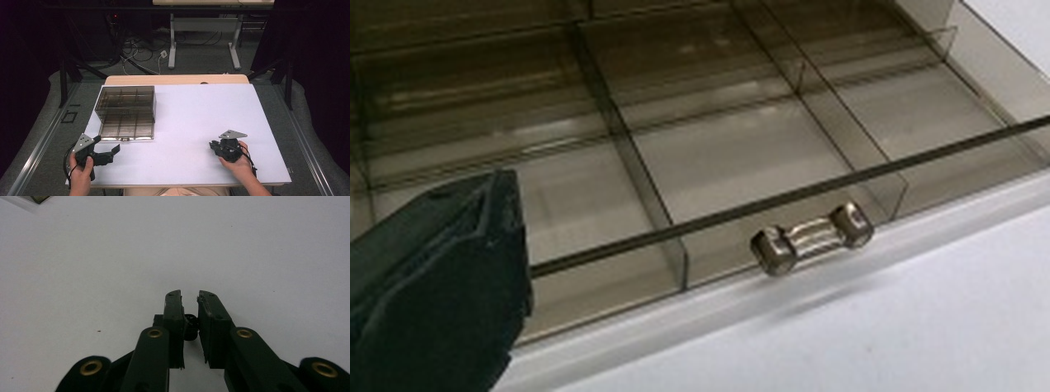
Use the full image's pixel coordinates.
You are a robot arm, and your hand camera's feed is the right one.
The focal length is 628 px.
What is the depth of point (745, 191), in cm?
20.6
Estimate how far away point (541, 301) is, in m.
0.15
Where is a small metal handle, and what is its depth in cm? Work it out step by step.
Location: (809, 237)
Opposite edges: (758, 258), (865, 217)
Span in the image = sqrt((865 - 758)^2 + (258 - 217)^2) = 115 px
Real span ≈ 3.4 cm
Distance from the camera = focal length * real span / span in the image = 628 * 3.4 / 115 = 18.6 cm
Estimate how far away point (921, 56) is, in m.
0.27
